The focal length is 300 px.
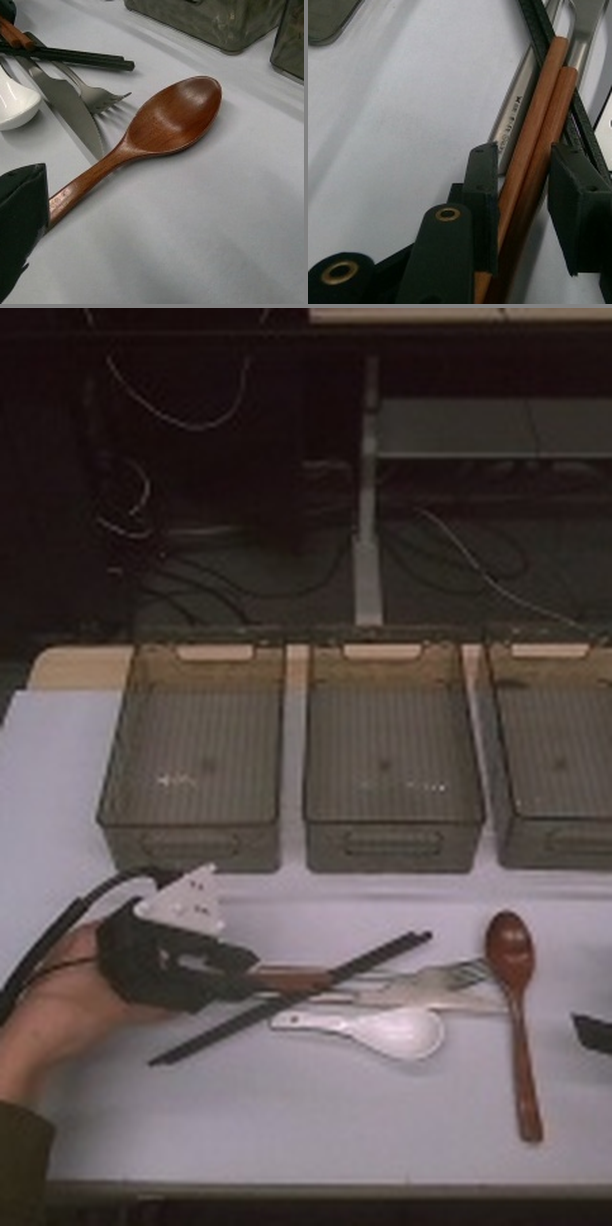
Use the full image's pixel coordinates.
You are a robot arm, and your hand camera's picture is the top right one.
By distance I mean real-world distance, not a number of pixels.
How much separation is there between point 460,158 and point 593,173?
0.065 meters

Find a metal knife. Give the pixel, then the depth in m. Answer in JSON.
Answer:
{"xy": [589, 13], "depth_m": 0.152}

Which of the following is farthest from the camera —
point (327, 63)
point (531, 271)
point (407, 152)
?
point (327, 63)

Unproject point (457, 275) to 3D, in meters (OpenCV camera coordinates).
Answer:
(0.000, 0.022, 0.053)

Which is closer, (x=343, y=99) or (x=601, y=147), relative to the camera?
(x=601, y=147)

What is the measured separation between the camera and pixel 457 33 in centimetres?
15.9

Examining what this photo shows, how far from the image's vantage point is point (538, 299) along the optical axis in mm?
104

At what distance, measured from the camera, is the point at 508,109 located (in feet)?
0.438

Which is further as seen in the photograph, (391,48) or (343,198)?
(391,48)

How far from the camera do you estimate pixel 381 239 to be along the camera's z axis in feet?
0.390

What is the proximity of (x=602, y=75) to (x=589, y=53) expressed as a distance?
14 millimetres

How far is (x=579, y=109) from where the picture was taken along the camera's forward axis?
0.116 meters

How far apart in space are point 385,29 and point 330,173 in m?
0.083

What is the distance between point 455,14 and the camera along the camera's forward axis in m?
0.165

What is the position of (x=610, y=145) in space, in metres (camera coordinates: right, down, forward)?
(0.063, -0.003, 0.116)

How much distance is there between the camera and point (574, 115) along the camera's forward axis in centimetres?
11.4

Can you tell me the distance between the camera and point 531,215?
91 millimetres

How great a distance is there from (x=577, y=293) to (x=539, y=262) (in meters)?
0.017
